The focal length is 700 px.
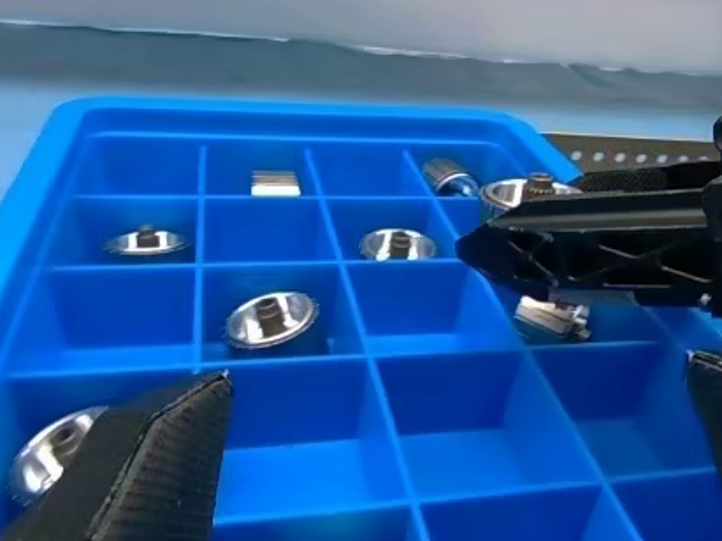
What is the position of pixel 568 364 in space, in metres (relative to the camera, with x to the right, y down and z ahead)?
(0.068, 0.031, 0.223)

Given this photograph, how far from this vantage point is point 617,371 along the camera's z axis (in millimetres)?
228

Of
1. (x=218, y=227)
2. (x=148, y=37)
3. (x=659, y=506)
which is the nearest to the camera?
(x=659, y=506)

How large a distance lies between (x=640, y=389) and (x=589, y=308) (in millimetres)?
40

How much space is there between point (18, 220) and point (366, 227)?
140 mm

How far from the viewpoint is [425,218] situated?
1.032 feet

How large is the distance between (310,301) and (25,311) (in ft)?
0.296

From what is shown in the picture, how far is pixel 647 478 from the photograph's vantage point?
17.2 cm

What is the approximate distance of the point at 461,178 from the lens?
0.346m

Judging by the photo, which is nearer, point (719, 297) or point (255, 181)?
point (719, 297)

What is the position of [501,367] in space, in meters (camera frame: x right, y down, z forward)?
(0.045, 0.032, 0.220)

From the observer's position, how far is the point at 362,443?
0.216 meters

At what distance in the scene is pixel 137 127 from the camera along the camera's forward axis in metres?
0.326

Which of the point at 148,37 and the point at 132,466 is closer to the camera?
the point at 132,466

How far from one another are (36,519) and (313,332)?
0.567ft

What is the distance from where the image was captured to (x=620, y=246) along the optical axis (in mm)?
171

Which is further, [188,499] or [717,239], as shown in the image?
[717,239]

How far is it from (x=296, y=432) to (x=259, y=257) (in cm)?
10.3

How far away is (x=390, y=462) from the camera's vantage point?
7.21 inches

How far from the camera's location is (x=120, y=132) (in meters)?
0.322

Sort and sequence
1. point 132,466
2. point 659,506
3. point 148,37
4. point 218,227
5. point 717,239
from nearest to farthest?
1. point 132,466
2. point 717,239
3. point 659,506
4. point 218,227
5. point 148,37

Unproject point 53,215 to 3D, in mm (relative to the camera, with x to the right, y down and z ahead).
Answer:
(-110, -20, 252)

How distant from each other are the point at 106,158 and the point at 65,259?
77 mm
